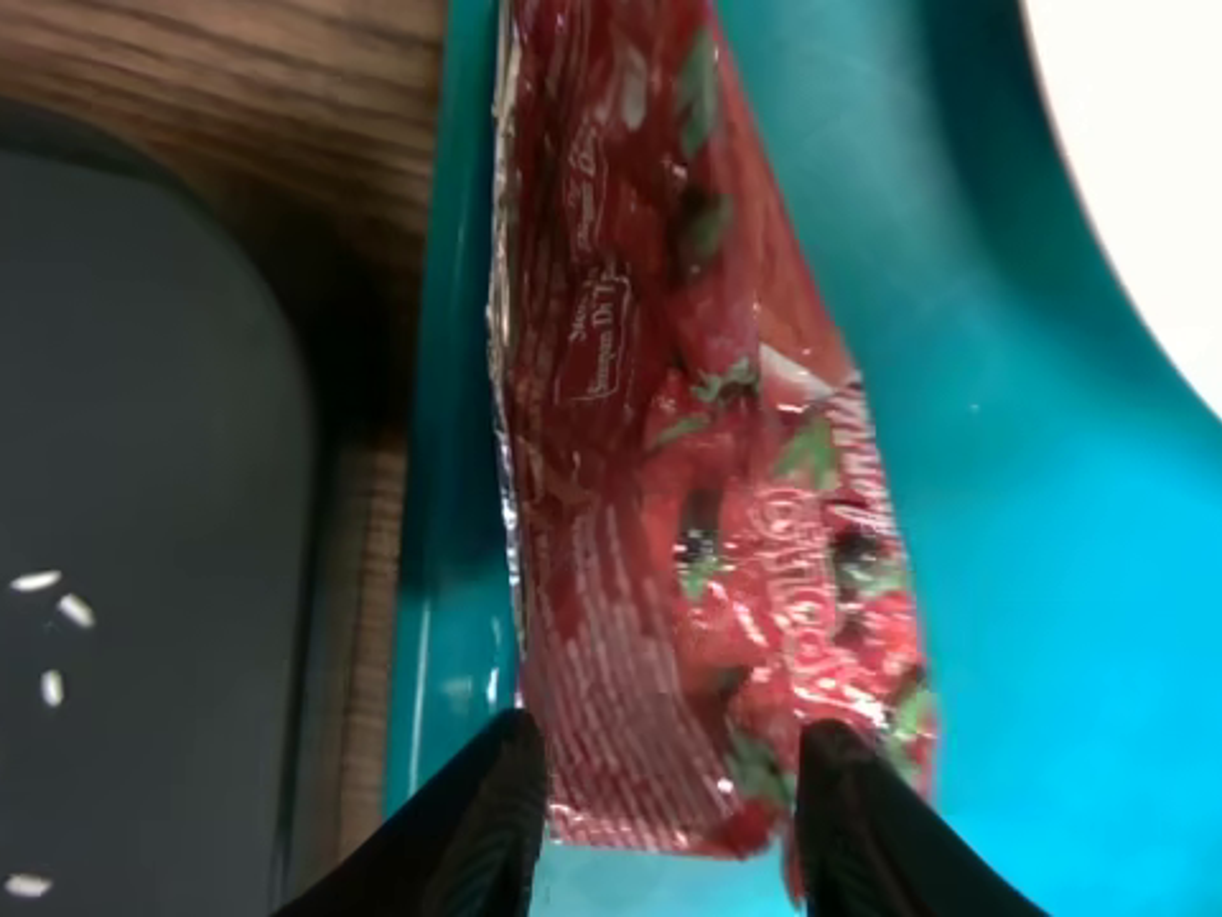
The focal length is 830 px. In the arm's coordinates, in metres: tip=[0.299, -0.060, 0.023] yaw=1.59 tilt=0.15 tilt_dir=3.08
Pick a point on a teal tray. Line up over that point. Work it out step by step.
Teal tray: at (1213, 673)
Where the gripper would land: (666, 717)
Gap right in the picture ≈ 0.084 m
Gap up in the picture ≈ -0.008 m (as if seen from straight overhead; perspective puts the point's pixel above the landing spot)
Picture right, in the arm's axes = (cos(yaw), sin(yaw)) = (cos(1.59), sin(1.59)) = (-0.019, 1.000)
Picture up, in the arm's axes = (-sin(yaw), cos(yaw)) = (-1.000, -0.019)
Move = gap right × picture right + gap up × picture up = 0.084 × (-0.019, 1.000) + (-0.008) × (-1.000, -0.019) = (0.006, 0.084) m
Goal = tip + move = (0.299, -0.060) + (0.006, 0.084) = (0.305, 0.024) m
Distance to move = √(0.006² + 0.084²) = 0.084 m
Lined up before moving (within 0.02 m)? 0.084 ≥ 0.02, so no
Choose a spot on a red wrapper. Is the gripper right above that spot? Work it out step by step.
Red wrapper: at (709, 548)
Where the gripper would land: (666, 717)
Gap right in the picture ≈ 0.005 m
Gap up in the picture ≈ 0.021 m
Picture right, in the arm's axes = (cos(yaw), sin(yaw)) = (cos(1.59), sin(1.59)) = (-0.019, 1.000)
Picture up, in the arm's axes = (-sin(yaw), cos(yaw)) = (-1.000, -0.019)
Move = gap right × picture right + gap up × picture up = 0.005 × (-0.019, 1.000) + 0.021 × (-1.000, -0.019) = (-0.021, 0.005) m
Goal = tip + move = (0.299, -0.060) + (-0.021, 0.005) = (0.278, -0.055) m
Distance to move = √((-0.021)² + 0.005²) = 0.022 m
Lined up (within 0.02 m)? 0.022 ≥ 0.02, so no
